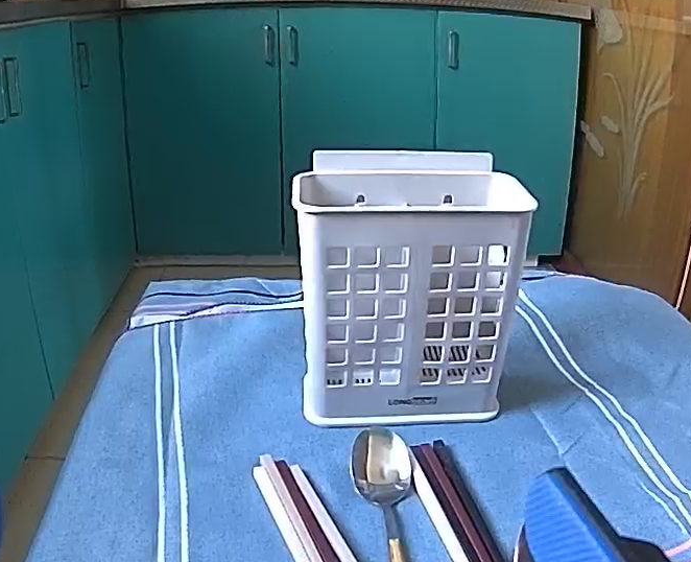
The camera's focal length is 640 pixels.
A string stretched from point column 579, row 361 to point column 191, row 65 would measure 1396 millimetres.
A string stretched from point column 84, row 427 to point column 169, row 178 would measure 1397 millimetres.
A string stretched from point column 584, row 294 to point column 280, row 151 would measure 1254 millimetres.
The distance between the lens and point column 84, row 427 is 414 millimetres.
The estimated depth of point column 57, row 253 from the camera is 1169 millimetres.
